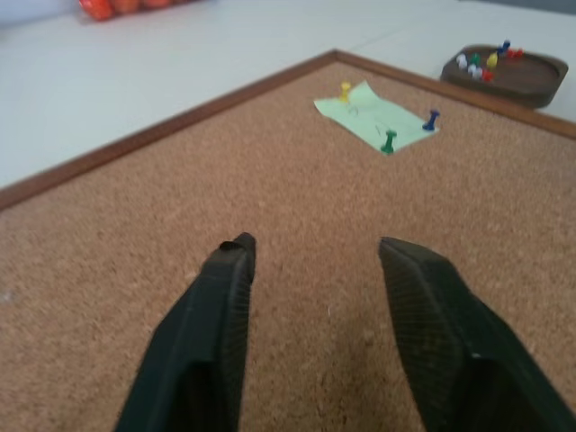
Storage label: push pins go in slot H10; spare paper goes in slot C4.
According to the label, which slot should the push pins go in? Slot H10
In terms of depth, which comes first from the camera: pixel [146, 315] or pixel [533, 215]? pixel [146, 315]
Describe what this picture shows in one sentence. Two dark gripper fingers reach over a wood-framed cork board on a white surface, with a pale green piece of paper pinned near its far corner and a dark dish of colorful push pins beyond it.
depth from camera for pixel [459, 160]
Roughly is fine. 21 cm
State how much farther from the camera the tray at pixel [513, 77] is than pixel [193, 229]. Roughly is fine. 11 cm
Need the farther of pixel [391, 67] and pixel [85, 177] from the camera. pixel [391, 67]
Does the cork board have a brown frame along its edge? Yes, a brown frame runs along its edge.
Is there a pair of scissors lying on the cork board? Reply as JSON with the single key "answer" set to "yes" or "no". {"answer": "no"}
